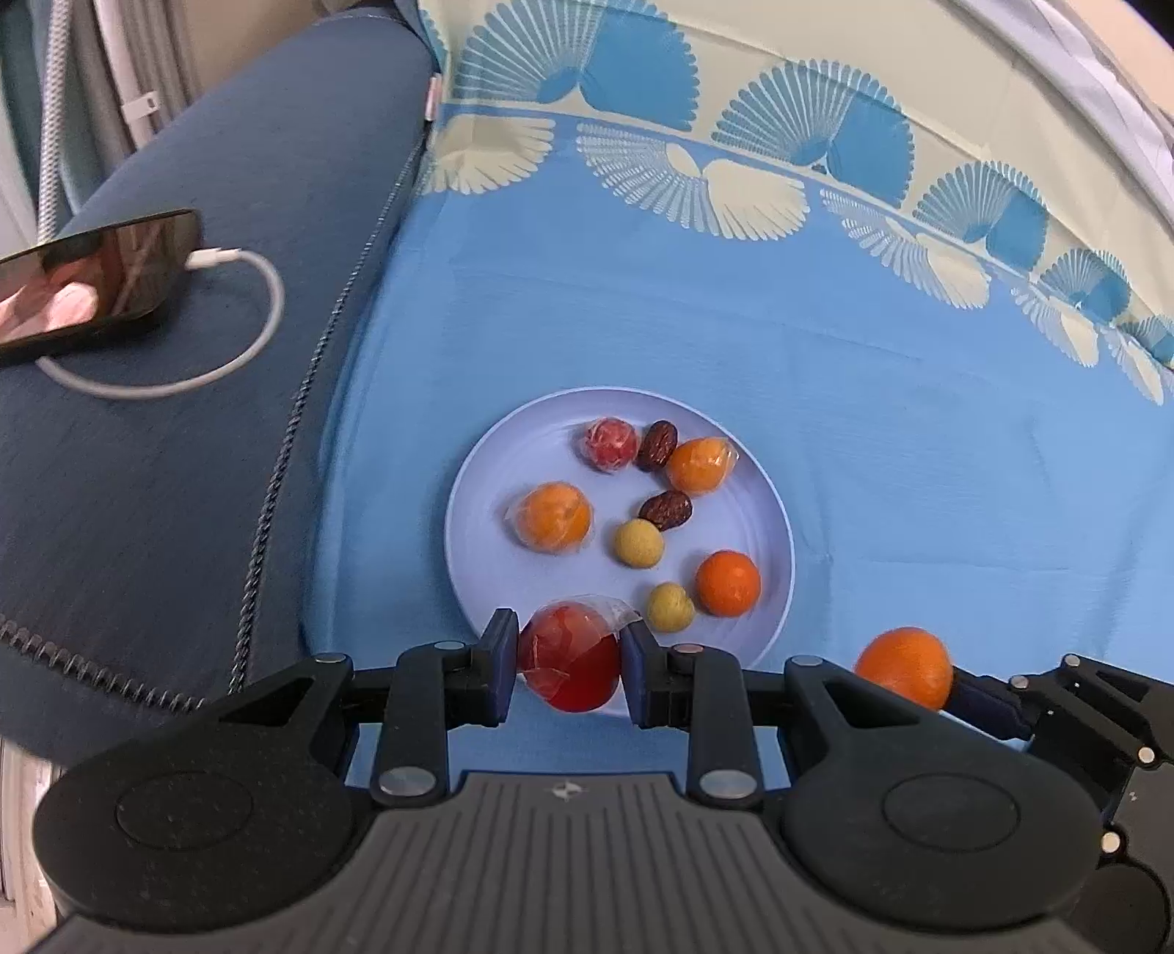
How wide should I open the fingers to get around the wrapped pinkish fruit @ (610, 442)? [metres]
0.034
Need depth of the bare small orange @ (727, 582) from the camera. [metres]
0.280
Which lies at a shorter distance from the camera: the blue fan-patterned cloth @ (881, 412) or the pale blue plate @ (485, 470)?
pale blue plate
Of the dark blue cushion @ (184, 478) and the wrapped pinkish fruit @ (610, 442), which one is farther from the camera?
wrapped pinkish fruit
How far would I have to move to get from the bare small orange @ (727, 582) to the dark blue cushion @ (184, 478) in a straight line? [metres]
0.265
